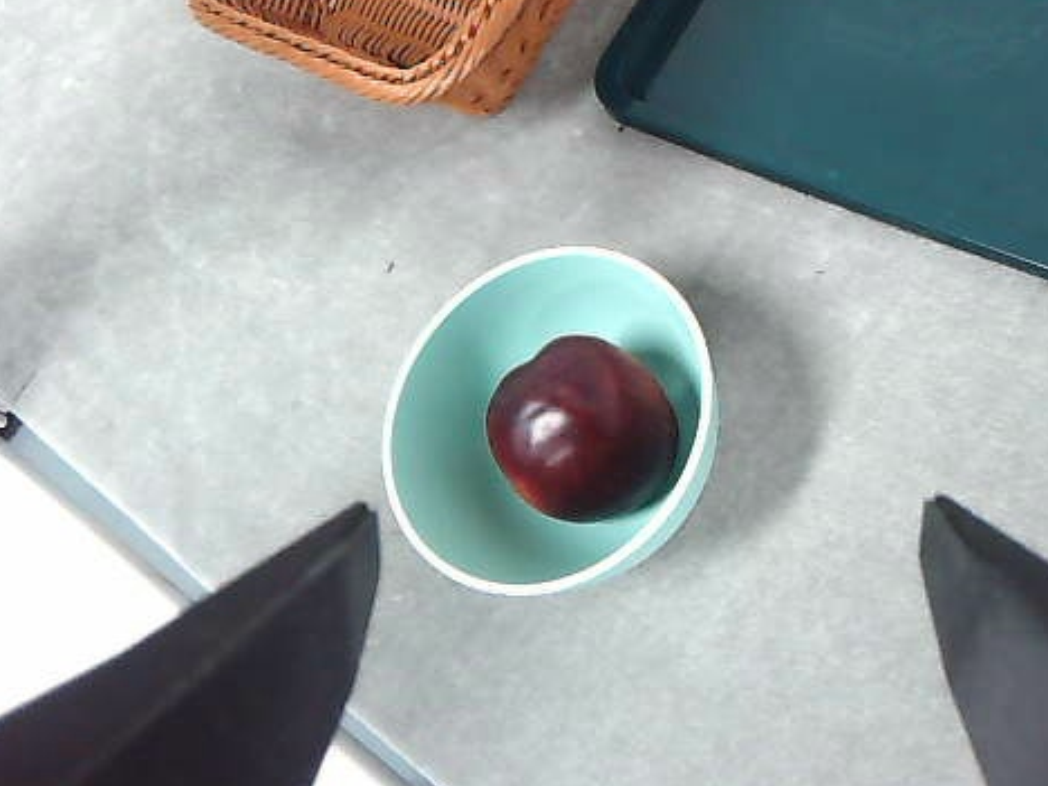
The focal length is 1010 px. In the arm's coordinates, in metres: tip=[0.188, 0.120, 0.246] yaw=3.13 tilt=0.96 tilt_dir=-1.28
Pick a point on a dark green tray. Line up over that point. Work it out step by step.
Dark green tray: at (990, 50)
Where the gripper would land: (934, 741)
Offset right in the image ~ 0.056 m
Offset up in the image ~ 0.242 m
Image right, in the arm's axes = (cos(yaw), sin(yaw)) = (cos(3.13), sin(3.13)) = (-1.000, 0.012)
Image up, in the arm's axes = (-sin(yaw), cos(yaw)) = (-0.012, -1.000)
Move = offset right * image right + offset up * image up = 0.056 * (-1.000, 0.012) + 0.242 * (-0.012, -1.000) = (-0.059, -0.241) m
Target = tip + move = (0.188, 0.120) + (-0.059, -0.241) = (0.129, -0.121) m
Length of the move = sqrt((-0.059)**2 + (-0.241)**2) = 0.248 m
Lined up already (within 0.02 m)? 0.248 >= 0.02, so no
